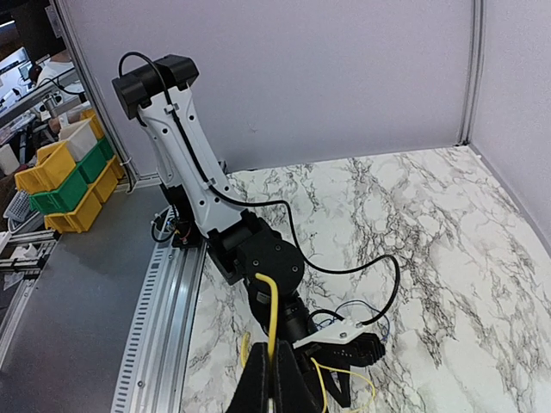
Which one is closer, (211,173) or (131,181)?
(211,173)

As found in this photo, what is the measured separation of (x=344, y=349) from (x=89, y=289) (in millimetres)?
577

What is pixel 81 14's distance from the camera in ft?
1.82

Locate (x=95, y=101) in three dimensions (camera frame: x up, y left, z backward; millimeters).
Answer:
(288, 486, -708)

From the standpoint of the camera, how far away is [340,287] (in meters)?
0.48

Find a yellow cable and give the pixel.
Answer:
(273, 310)

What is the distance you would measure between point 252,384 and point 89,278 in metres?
0.68

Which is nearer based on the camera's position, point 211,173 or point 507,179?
point 211,173

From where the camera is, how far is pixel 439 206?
1.860ft

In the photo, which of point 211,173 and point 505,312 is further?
point 505,312

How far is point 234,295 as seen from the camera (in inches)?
19.88

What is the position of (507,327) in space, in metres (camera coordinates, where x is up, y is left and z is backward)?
(-0.199, -0.385, -0.341)

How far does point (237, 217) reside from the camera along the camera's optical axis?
35.4cm

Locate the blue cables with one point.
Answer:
(352, 301)

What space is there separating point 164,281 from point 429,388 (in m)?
0.50

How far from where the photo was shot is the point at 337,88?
0.70 m

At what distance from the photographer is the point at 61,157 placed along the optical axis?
630mm

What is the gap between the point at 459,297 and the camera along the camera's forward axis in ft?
1.34

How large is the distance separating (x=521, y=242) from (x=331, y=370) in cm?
47.4
